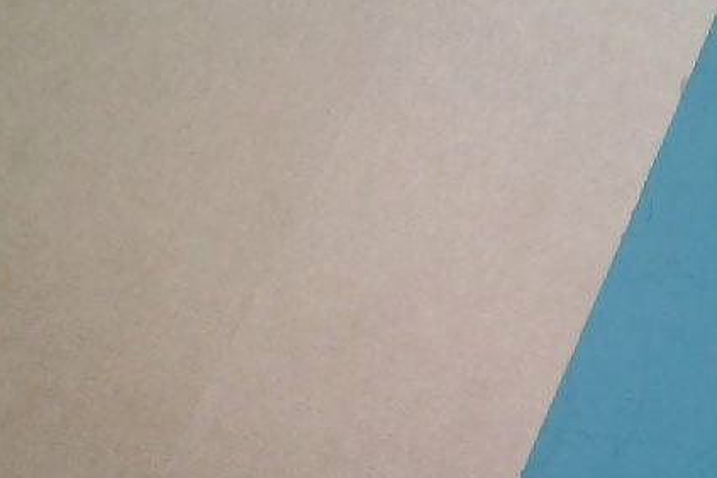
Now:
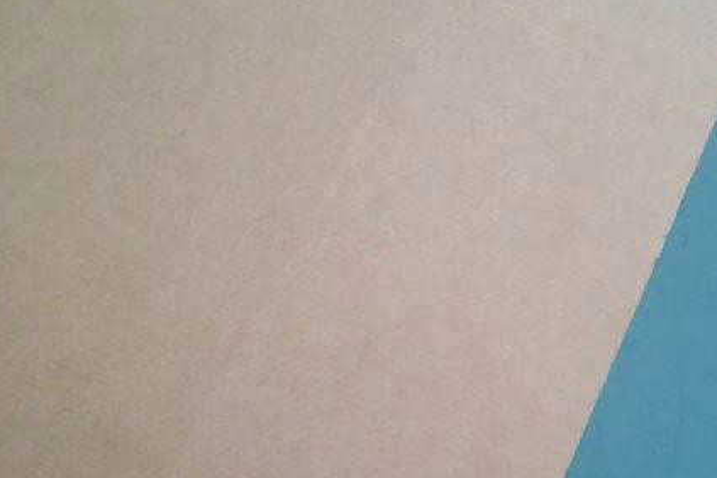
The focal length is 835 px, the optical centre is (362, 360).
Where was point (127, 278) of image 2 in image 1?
[142, 258]
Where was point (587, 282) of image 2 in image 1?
[559, 255]
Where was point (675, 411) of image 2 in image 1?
[639, 370]
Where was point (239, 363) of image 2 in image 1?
[244, 333]
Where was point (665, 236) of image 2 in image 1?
[630, 212]
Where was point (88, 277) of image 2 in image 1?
[106, 257]
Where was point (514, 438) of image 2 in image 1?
[493, 397]
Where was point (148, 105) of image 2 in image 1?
[156, 100]
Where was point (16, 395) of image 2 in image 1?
[44, 365]
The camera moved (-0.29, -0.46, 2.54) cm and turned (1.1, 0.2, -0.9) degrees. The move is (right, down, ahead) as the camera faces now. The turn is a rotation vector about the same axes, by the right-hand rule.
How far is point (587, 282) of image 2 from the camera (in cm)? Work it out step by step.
In image 1: (559, 255)
Lens distortion: small
Corrected for the turn = (559, 255) rotated by (-1.1, -0.2, 0.9) degrees = (557, 274)
Shift in x = 557 - 587 = -30 px
Pixels from centre = 557 - 362 = 195 px
Depth = (focal length * move right - pixels from centre * move ahead) / shift = (835 * (-0.29) - 195 * 2.54) / (-30) = (-242.15 - 495.3) / (-30) = -737.45 / (-30) = 24.6 cm
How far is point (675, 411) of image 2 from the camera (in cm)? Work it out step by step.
In image 1: (639, 370)
Lens distortion: small
Corrected for the turn = (639, 370) rotated by (-1.1, -0.2, 0.9) degrees = (636, 390)
Shift in x = 636 - 675 = -39 px
Pixels from centre = 636 - 362 = 274 px
Depth = (focal length * move right - pixels from centre * move ahead) / shift = (835 * (-0.29) - 274 * 2.54) / (-39) = (-242.15 - 695.96) / (-39) = -938.11 / (-39) = 24.1 cm
